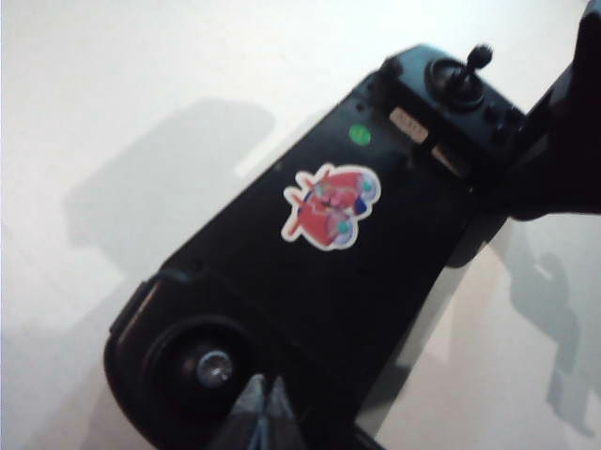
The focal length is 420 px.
> Which is closest to the camera between point (499, 394) and point (125, 341)?
point (125, 341)
> Tell me the distance between the camera and point (345, 346). Report lengths in cm. Number only.
14.6
> Between point (543, 342) and point (30, 220), which is further from where the shot was taken?
point (543, 342)
> What's the depth of point (325, 237) in this frame, in cm? Number only.
16.3
> Does point (115, 142) fall at a range of less than 26cm from the camera? Yes or no?
yes
> Point (30, 220) and point (115, 142): distance, in cm? Number only.
4.6
> Determine the distance from point (499, 394) to point (543, 342). Report lengths in cm. Number only.
4.1
